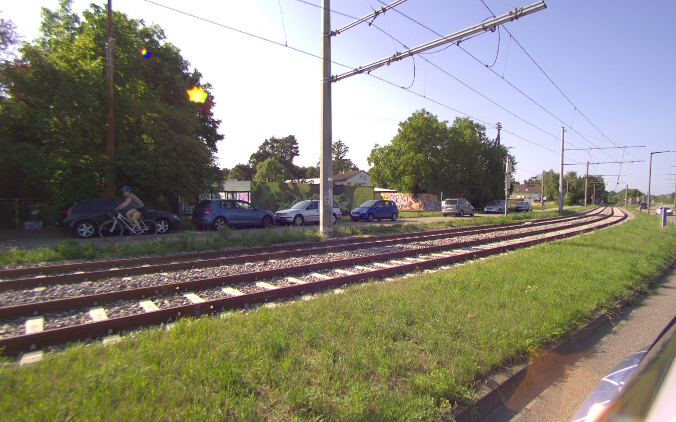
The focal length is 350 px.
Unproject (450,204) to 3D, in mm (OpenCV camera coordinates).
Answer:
(10482, -256, 31408)

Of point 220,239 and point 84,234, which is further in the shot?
point 84,234

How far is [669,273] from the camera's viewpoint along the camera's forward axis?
8.17 meters

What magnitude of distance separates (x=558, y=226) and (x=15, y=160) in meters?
27.3

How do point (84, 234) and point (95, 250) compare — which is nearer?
point (95, 250)

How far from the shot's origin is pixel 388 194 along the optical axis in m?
56.2

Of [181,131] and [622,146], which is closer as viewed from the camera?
[181,131]

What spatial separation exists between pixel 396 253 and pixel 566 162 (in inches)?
1650

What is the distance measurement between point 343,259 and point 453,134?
40.0 m

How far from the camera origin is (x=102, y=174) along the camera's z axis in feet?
53.7

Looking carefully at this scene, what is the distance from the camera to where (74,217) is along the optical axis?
12.4 m

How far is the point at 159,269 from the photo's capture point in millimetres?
7283

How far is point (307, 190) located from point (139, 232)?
20776 millimetres

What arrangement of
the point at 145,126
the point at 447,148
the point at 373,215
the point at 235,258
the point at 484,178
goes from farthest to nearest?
the point at 447,148, the point at 484,178, the point at 373,215, the point at 145,126, the point at 235,258

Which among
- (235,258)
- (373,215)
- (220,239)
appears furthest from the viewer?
(373,215)

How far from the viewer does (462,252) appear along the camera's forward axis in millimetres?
10594

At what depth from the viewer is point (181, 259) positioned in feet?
29.5

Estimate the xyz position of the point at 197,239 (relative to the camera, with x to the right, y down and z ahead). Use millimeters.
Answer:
(-4850, 1105, 12443)

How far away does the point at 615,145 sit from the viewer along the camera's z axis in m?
38.8

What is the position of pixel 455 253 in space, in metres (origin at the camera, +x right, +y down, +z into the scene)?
(3.60, 1.32, 10.29)

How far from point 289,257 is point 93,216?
27.5ft

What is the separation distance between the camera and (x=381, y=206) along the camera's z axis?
82.0 ft

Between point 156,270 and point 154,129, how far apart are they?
11185 mm
